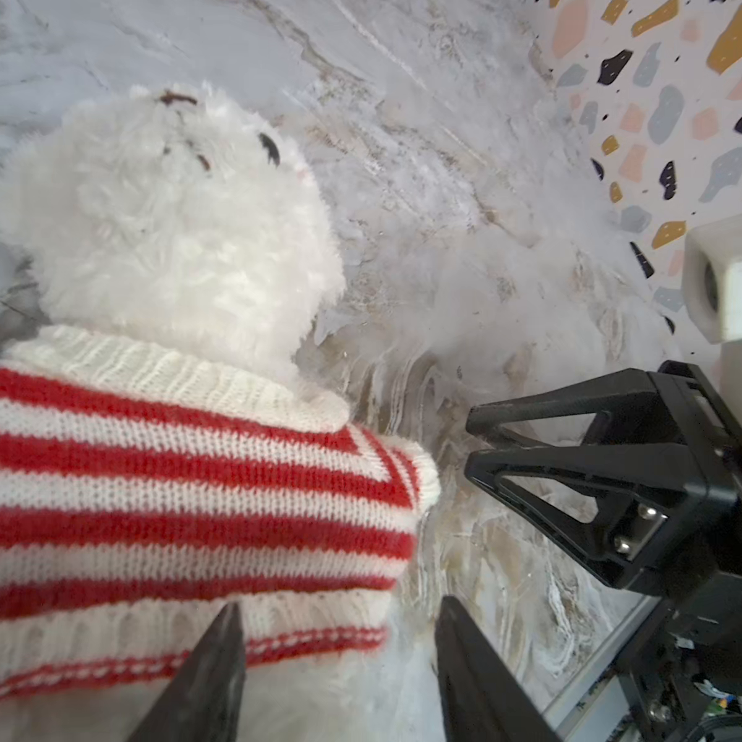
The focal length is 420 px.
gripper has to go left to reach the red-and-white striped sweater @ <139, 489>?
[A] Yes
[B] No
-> [A] Yes
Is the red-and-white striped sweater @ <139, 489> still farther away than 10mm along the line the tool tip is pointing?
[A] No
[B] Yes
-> [B] Yes
